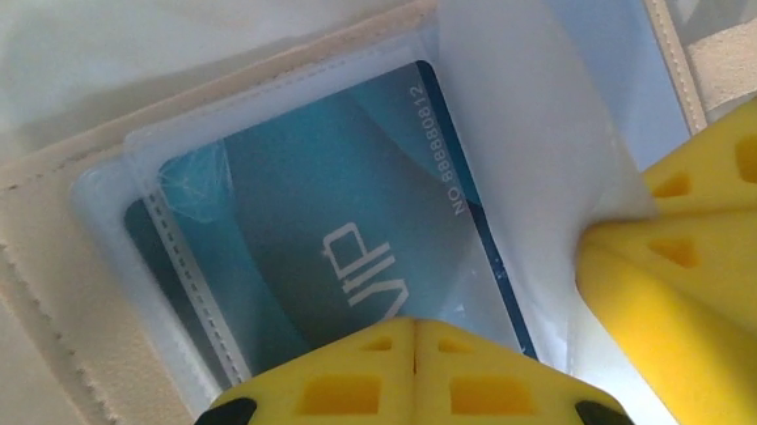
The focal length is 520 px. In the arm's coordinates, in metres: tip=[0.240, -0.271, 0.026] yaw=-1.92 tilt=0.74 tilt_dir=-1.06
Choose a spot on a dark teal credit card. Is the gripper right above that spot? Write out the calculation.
Dark teal credit card: at (328, 232)
Where the gripper would land: (381, 330)
Error right in the image ≈ -0.015 m
Error up in the image ≈ 0.020 m
Image right, in the arm's axes = (cos(yaw), sin(yaw)) = (cos(-1.92), sin(-1.92)) = (-0.342, -0.940)
Image up, in the arm's axes = (-sin(yaw), cos(yaw)) = (0.940, -0.342)
Move = error right * image right + error up * image up = -0.015 * (-0.342, -0.940) + 0.020 * (0.940, -0.342) = (0.024, 0.007) m
Goal = tip + move = (0.240, -0.271) + (0.024, 0.007) = (0.264, -0.264) m
Distance to move = sqrt(0.024^2 + 0.007^2) = 0.025 m
Lined up (within 0.02 m)? 0.025 >= 0.02, so no
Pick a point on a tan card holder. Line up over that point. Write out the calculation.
Tan card holder: at (71, 273)
Where the gripper would land: (381, 330)
Error right in the image ≈ -0.054 m
Error up in the image ≈ 0.014 m
Image right, in the arm's axes = (cos(yaw), sin(yaw)) = (cos(-1.92), sin(-1.92)) = (-0.342, -0.940)
Image up, in the arm's axes = (-sin(yaw), cos(yaw)) = (0.940, -0.342)
Move = error right * image right + error up * image up = -0.054 * (-0.342, -0.940) + 0.014 * (0.940, -0.342) = (0.032, 0.046) m
Goal = tip + move = (0.240, -0.271) + (0.032, 0.046) = (0.272, -0.225) m
Distance to move = sqrt(0.032^2 + 0.046^2) = 0.056 m
Lined up before moving (within 0.02 m)? 0.056 >= 0.02, so no
